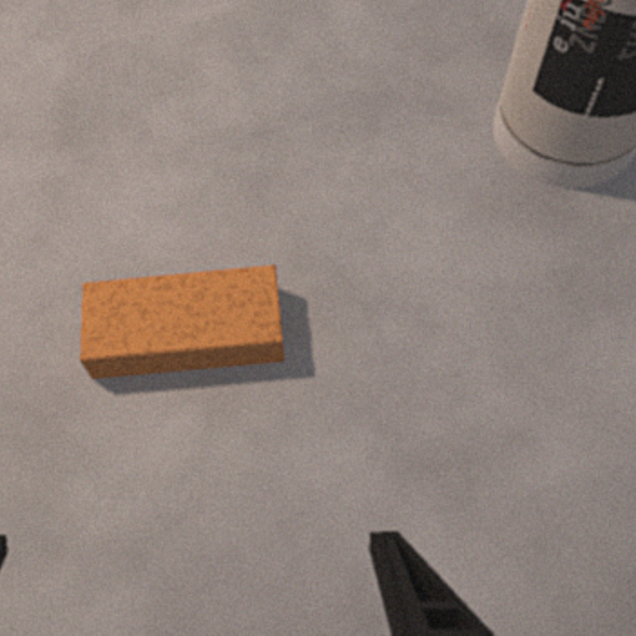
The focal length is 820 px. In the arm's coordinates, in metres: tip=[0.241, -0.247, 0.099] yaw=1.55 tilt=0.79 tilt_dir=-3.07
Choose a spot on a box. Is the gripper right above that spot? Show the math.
Box: pixel (182, 323)
Spot straight below the gripper: (246, 626)
Offset right in the image ~ -0.024 m
Offset up in the image ~ 0.112 m
Image right, in the arm's axes = (cos(yaw), sin(yaw)) = (cos(1.55), sin(1.55)) = (0.021, 1.000)
Image up, in the arm's axes = (-sin(yaw), cos(yaw)) = (-1.000, 0.021)
Move = offset right * image right + offset up * image up = -0.024 * (0.021, 1.000) + 0.112 * (-1.000, 0.021) = (-0.113, -0.022) m
Target = tip + move = (0.241, -0.247) + (-0.113, -0.022) = (0.128, -0.269) m
Length of the move = sqrt((-0.113)**2 + (-0.022)**2) = 0.115 m
Lined up (within 0.02 m)? 0.115 >= 0.02, so no
